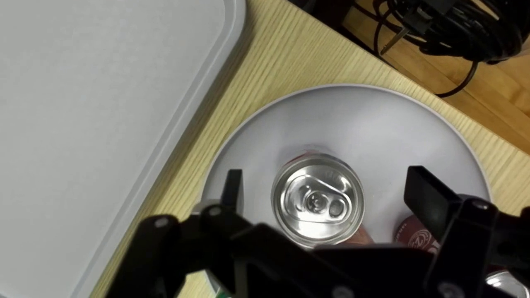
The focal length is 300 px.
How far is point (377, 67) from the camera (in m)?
0.272
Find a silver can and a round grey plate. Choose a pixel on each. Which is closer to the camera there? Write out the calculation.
Silver can: at (317, 197), depth ≈ 18.0 cm
Round grey plate: at (385, 133), depth ≈ 27.3 cm
Depths: 18.0 < 27.3
Closer to the camera: silver can
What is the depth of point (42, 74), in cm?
28.4
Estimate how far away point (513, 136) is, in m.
0.970
